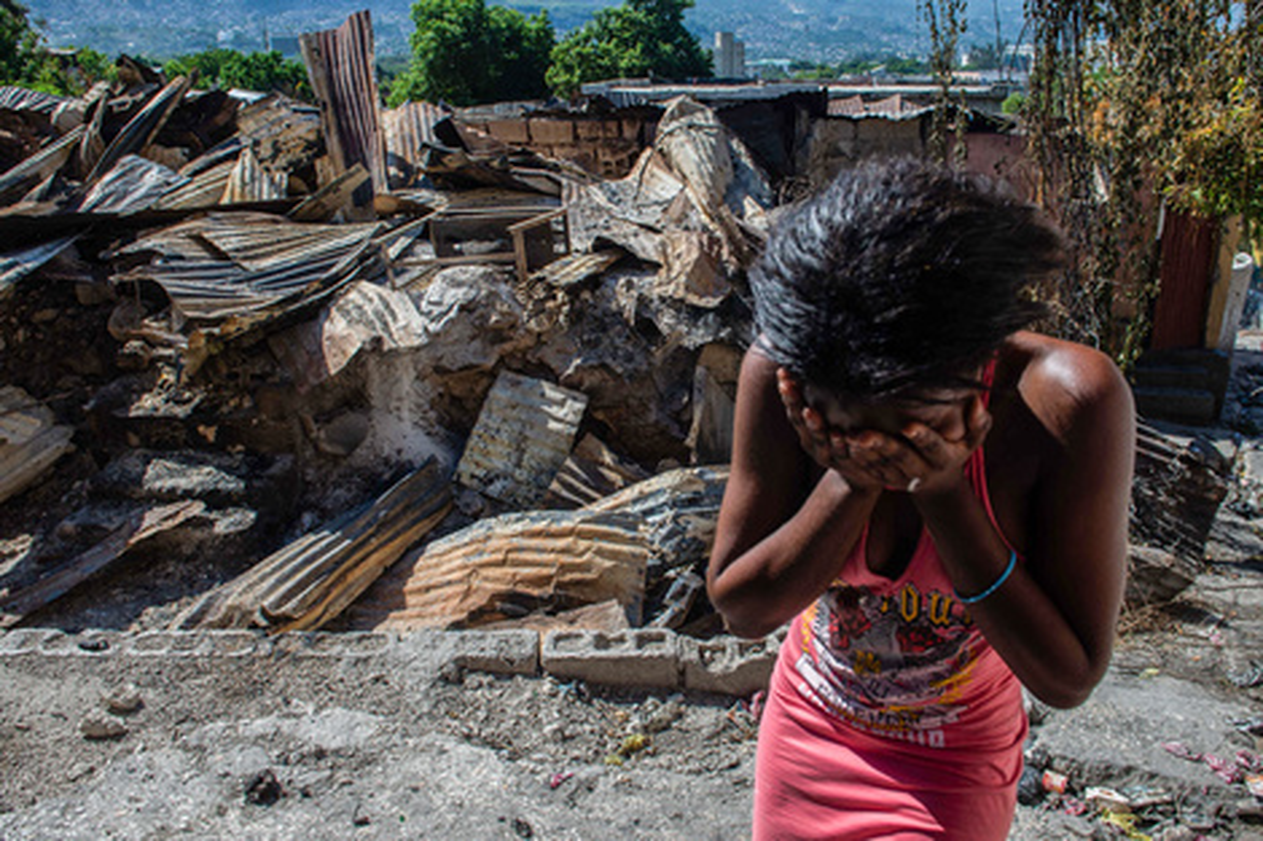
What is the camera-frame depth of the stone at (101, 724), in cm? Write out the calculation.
Edges: (79, 728), (127, 726)
True size across the line of sight ≈ 18.4 cm
Apparent size = √((127 - 79)² + (728 - 726)²) = 48 px
Focal length ≈ 860 px
Distance = focal length × true size / apparent size = 860 × 18.4 / 48 = 329.7 cm
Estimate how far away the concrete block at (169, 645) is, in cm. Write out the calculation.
Edges: (127, 643), (202, 643)
True size across the line of sight ≈ 32.6 cm
Apparent size = 202 - 127 = 75 px
Distance = focal length × true size / apparent size = 860 × 32.6 / 75 = 373.8 cm
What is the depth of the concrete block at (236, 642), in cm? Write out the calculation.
Edges: (210, 643), (266, 643)
True size across the line of sight ≈ 24.2 cm
Apparent size = 266 - 210 = 56 px
Distance = focal length × true size / apparent size = 860 × 24.2 / 56 = 371.6 cm
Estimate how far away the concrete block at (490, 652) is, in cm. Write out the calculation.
Edges: (453, 650), (540, 652)
True size across the line of sight ≈ 36.5 cm
Apparent size = √((540 - 453)² + (652 - 650)²) = 87 px
Distance = focal length × true size / apparent size = 860 × 36.5 / 87 = 360.8 cm
